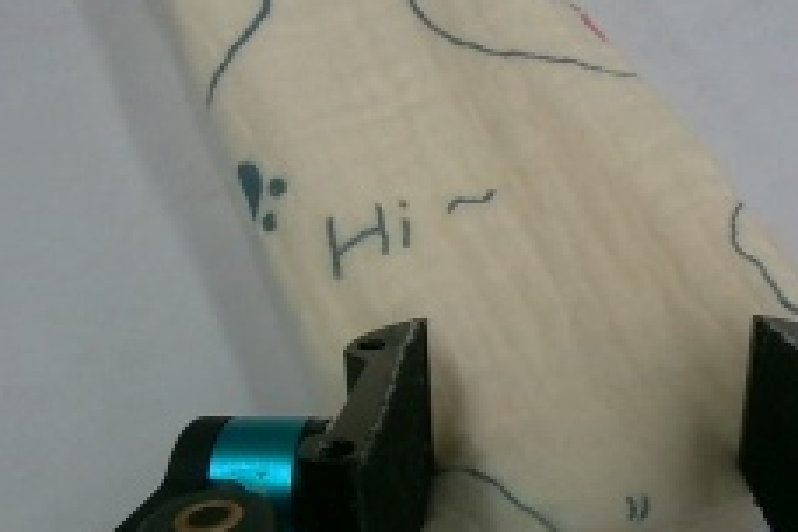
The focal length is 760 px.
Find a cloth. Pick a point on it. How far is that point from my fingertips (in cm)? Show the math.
Where the fingertips would meet: pixel (570, 397), depth ≈ 11.2 cm
Cloth: pixel (481, 190), depth ≈ 11.3 cm
Ahead = object depth - fingertip depth = 11.3 - 11.2 = 0.1 cm
Right of the fingertips ≈ -1.3 cm
Down from the fingertips ≈ -3.0 cm
Total distance = √(ahead² + right² + down²) = √(0.1² + (-1.3)² + (-3.0)²) = 3.3 cm
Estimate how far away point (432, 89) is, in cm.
12.5
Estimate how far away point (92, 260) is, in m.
0.135
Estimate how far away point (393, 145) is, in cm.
11.9
